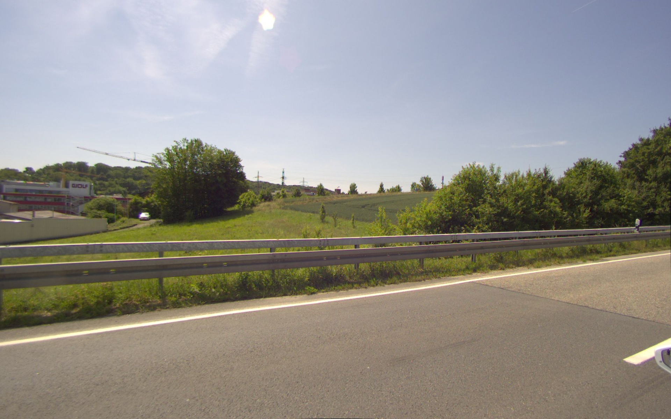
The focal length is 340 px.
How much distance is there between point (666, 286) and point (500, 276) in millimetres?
3207

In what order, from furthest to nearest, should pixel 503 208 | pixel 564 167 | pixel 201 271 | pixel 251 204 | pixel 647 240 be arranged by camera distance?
pixel 251 204 → pixel 564 167 → pixel 503 208 → pixel 647 240 → pixel 201 271

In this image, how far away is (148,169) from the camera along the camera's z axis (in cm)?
6888

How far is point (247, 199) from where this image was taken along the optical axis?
257 feet

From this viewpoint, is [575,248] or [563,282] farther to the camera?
[575,248]

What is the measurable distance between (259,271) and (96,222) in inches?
2859

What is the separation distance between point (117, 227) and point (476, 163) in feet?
200

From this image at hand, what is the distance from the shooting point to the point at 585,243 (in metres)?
13.3

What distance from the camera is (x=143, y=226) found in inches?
2398

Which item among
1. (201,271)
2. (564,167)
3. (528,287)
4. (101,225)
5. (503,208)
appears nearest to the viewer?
(201,271)

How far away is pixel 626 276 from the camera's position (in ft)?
27.6

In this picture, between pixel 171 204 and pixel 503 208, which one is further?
pixel 171 204

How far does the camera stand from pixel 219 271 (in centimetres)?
598

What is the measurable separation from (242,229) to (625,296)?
49551mm

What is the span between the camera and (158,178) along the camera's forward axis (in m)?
68.0

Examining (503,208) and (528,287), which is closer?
(528,287)

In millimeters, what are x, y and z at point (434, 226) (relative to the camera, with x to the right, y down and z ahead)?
(7927, 1109, 28375)

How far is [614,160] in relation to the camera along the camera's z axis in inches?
1563

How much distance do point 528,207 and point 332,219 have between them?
28089 mm

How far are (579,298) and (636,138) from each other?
44.3 metres

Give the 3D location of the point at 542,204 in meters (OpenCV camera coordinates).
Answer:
(16.73, -0.60, 28.09)

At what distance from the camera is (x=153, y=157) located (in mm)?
70213

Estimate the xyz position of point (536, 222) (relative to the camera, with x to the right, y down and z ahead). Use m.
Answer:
(16.89, 0.84, 29.21)
